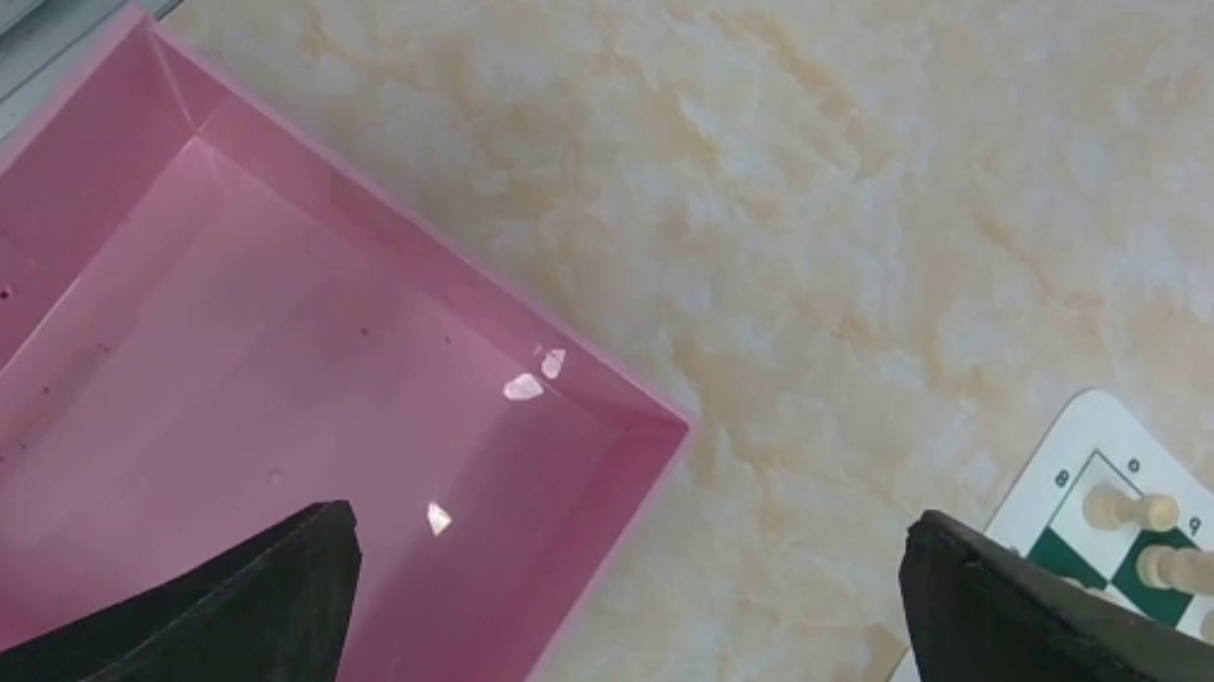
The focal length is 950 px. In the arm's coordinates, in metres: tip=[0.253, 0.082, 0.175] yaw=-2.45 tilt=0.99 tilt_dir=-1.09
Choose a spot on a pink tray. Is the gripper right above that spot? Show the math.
Pink tray: pixel (193, 389)
Going straight down, the gripper lands at: (476, 518)
Offset right in the image ~ -0.084 m
Offset up in the image ~ 0.038 m
Image right, in the arm's axes = (cos(yaw), sin(yaw)) = (cos(-2.45), sin(-2.45)) = (-0.770, -0.638)
Image up, in the arm's axes = (-sin(yaw), cos(yaw)) = (0.638, -0.770)
Move = offset right * image right + offset up * image up = -0.084 * (-0.770, -0.638) + 0.038 * (0.638, -0.770) = (0.089, 0.024) m
New position = tip + move = (0.253, 0.082) + (0.089, 0.024) = (0.342, 0.106) m
Length of the move = sqrt(0.089**2 + 0.024**2) = 0.092 m
Lined up (within 0.02 m)? 0.092 >= 0.02, so no
